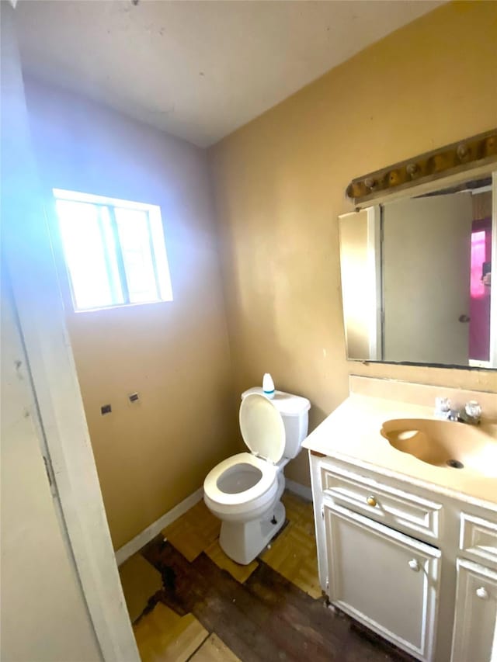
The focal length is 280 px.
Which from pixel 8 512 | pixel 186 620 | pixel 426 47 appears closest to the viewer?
pixel 8 512

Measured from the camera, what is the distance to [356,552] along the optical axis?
3.62 ft

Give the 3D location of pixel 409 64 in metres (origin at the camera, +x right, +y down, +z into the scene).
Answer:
(0.65, -1.08, 1.12)

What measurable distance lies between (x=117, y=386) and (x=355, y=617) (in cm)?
152

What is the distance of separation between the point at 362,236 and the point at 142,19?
47.0 inches

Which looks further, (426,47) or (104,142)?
(104,142)

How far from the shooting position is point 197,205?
1.85m

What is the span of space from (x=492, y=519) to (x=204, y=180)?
2144mm

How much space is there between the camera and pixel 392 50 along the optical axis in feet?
3.77

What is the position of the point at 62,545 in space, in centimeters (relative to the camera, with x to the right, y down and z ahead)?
(-42, 49, 63)

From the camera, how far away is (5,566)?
1.75 ft

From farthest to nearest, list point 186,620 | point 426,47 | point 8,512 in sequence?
point 186,620, point 426,47, point 8,512

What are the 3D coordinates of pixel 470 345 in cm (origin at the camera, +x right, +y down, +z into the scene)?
(94, 6, 118)

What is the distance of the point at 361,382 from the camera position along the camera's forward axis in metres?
1.47

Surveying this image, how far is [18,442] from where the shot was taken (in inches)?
21.8

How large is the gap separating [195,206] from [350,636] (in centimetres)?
235

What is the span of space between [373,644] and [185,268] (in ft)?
6.68

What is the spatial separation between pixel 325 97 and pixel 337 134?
19 centimetres

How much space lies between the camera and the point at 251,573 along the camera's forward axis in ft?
4.82

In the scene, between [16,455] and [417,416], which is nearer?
[16,455]

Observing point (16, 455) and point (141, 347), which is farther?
point (141, 347)

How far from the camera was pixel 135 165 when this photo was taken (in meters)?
1.54

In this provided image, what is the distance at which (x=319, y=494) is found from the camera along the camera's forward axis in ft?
3.85
